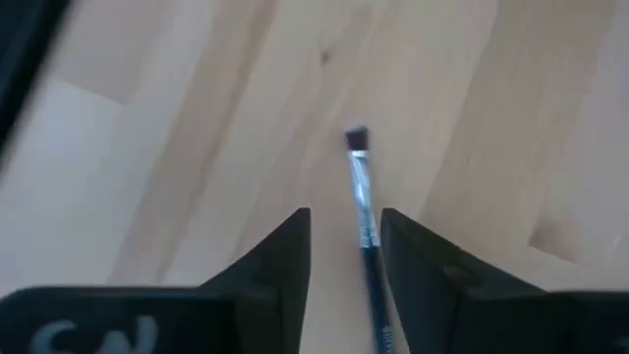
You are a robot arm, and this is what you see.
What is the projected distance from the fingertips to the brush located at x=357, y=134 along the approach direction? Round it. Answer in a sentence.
Ignoring sideways offset, the brush located at x=357, y=134 is ahead of the fingertips along the gripper's axis by 0.05 metres.

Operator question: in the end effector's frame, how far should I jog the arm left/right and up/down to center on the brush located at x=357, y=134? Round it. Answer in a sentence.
The sideways and vertical offset from the gripper's axis to the brush located at x=357, y=134 is 0.01 metres to the right and 0.02 metres up.

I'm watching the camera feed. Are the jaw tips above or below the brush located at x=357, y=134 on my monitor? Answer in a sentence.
The jaw tips appear below the brush located at x=357, y=134 in the picture.

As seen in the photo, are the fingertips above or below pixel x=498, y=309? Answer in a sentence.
The fingertips appear above pixel x=498, y=309 in the photo.

